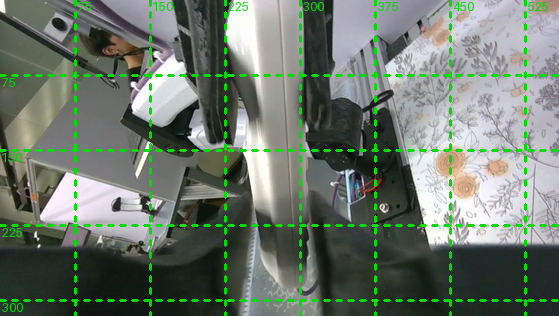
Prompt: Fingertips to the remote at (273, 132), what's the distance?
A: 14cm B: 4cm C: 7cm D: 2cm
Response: C

